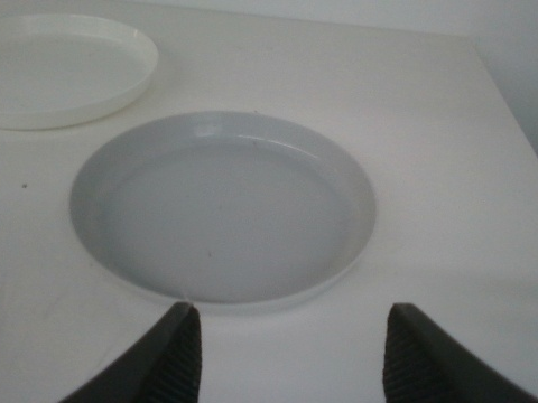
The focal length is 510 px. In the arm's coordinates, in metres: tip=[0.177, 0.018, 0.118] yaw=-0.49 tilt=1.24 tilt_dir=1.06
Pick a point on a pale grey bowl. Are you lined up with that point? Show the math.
Pale grey bowl: at (222, 207)
Where the gripper would land if lowered straight down: below the image
Offset right in the image ≈ -0.031 m
Offset up in the image ≈ 0.182 m
Image right, in the arm's axes = (cos(yaw), sin(yaw)) = (cos(-0.49), sin(-0.49)) = (0.882, -0.471)
Image up, in the arm's axes = (-sin(yaw), cos(yaw)) = (0.471, 0.882)
Move = offset right × image right + offset up × image up = -0.031 × (0.882, -0.471) + 0.182 × (0.471, 0.882) = (0.058, 0.175) m
New position = tip + move = (0.177, 0.018) + (0.058, 0.175) = (0.235, 0.193) m
Distance to move = √(0.058² + 0.175²) = 0.184 m
Lined up (within 0.02 m)? 0.184 ≥ 0.02, so no
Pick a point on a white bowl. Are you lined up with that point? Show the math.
White bowl: at (36, 68)
Where the gripper would land if lowered straight down: below the image
Offset right in the image ≈ -0.205 m
Offset up in the image ≈ 0.343 m
Image right, in the arm's axes = (cos(yaw), sin(yaw)) = (cos(-0.49), sin(-0.49)) = (0.882, -0.471)
Image up, in the arm's axes = (-sin(yaw), cos(yaw)) = (0.471, 0.882)
Move = offset right × image right + offset up × image up = -0.205 × (0.882, -0.471) + 0.343 × (0.471, 0.882) = (-0.019, 0.399) m
New position = tip + move = (0.177, 0.018) + (-0.019, 0.399) = (0.158, 0.417) m
Distance to move = √((-0.019)² + 0.399²) = 0.399 m
Lined up (within 0.02 m)? 0.399 ≥ 0.02, so no
